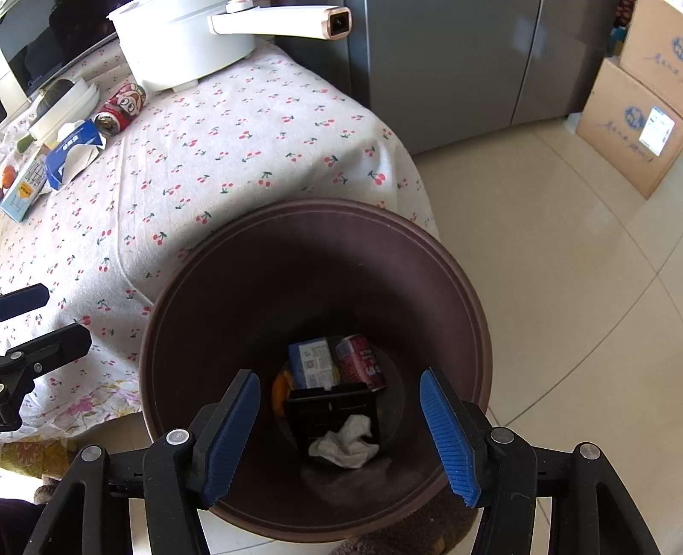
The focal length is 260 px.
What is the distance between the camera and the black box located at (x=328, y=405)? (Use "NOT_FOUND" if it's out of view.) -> 32.9 centimetres
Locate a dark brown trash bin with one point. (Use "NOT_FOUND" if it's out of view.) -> (x=469, y=308)
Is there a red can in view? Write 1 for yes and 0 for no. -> 1
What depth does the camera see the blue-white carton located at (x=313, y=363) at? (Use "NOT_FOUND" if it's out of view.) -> 38.2 centimetres
